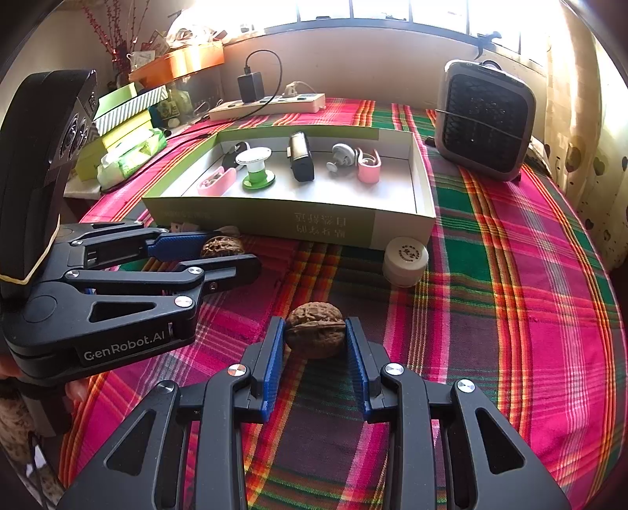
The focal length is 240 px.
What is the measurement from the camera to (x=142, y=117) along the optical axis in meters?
0.371

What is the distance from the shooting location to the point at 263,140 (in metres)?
0.261

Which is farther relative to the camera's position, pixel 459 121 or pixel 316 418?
pixel 459 121

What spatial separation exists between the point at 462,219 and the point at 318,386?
174 millimetres

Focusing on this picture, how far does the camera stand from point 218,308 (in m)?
0.143

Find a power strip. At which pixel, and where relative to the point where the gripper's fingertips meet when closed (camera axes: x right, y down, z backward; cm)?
(271, 106), offset (-8.0, -34.1, -26.5)

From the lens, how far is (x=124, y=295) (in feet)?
0.238

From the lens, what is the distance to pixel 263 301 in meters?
0.144

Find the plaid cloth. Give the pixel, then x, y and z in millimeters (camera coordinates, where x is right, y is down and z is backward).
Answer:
[510, 275], at (149, 9, -137)

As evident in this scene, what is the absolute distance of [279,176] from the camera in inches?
9.13

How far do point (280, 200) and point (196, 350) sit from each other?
4.14 inches

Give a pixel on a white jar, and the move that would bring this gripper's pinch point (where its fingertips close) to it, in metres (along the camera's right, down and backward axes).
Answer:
(406, 259), offset (0.053, -0.039, -0.003)

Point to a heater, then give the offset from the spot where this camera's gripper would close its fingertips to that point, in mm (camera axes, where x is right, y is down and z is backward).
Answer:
(485,120), offset (182, -188, -43)

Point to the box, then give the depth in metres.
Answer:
(298, 224), 0.158 metres

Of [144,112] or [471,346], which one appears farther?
[144,112]

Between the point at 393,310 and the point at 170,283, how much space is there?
0.117 metres

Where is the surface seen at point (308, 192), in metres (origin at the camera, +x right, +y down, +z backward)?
(-0.003, -0.063, -0.208)

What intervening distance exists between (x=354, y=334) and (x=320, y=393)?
0.037 metres

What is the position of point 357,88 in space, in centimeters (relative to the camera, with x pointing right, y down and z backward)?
(11.2, -43.1, -47.5)

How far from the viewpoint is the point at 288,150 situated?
0.226 meters

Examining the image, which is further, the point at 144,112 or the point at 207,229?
the point at 144,112

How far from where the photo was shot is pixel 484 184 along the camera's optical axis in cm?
21.0
